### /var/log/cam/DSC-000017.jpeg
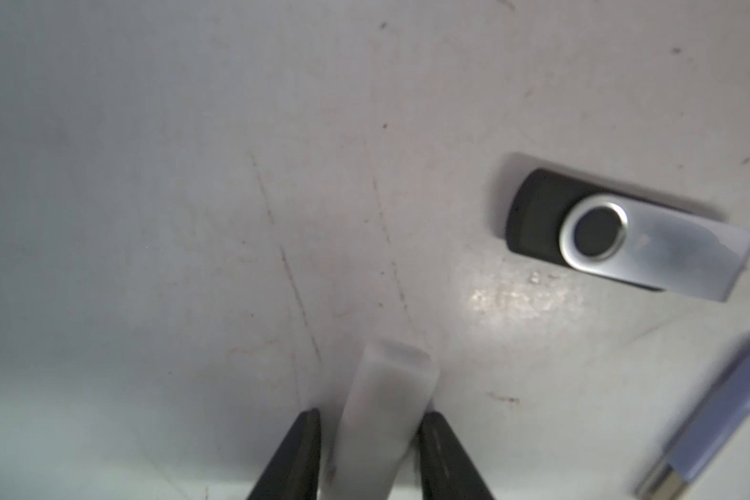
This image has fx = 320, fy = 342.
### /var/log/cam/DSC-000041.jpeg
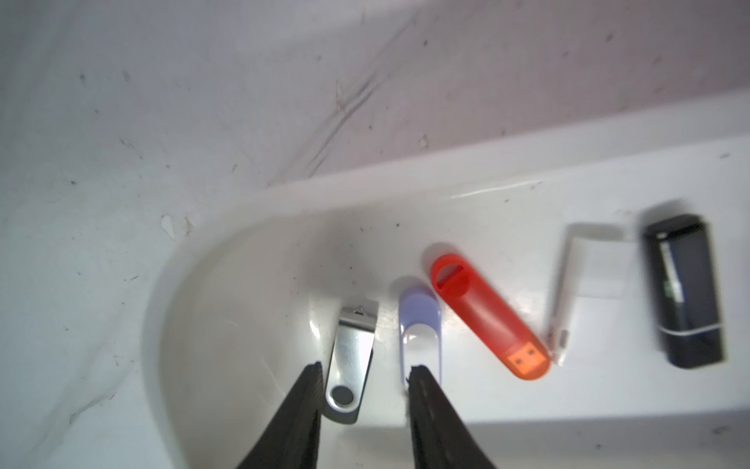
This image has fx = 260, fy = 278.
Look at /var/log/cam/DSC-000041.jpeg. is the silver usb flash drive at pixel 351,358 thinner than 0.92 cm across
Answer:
No.
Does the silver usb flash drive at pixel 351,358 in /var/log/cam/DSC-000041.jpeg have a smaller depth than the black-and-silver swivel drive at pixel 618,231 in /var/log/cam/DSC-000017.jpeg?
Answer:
No.
